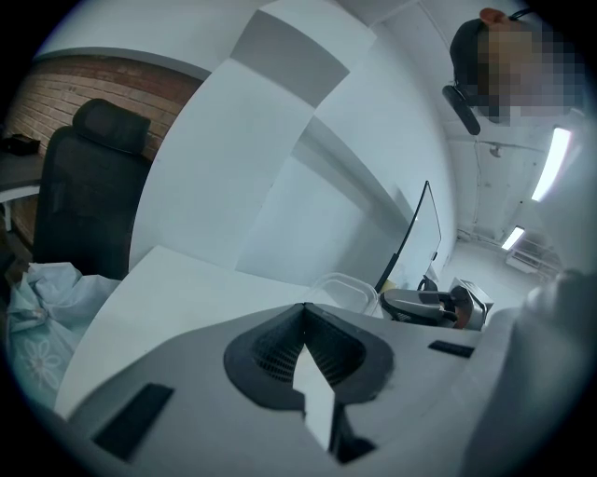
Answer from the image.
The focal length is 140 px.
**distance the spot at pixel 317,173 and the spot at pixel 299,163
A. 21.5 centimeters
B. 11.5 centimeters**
B

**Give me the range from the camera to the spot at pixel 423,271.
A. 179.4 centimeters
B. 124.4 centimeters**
B

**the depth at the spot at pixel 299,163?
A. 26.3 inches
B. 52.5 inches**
A

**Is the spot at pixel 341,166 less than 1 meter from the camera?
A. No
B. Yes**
B

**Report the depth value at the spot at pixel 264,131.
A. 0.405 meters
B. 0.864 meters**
A

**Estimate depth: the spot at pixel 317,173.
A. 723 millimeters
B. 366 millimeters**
A

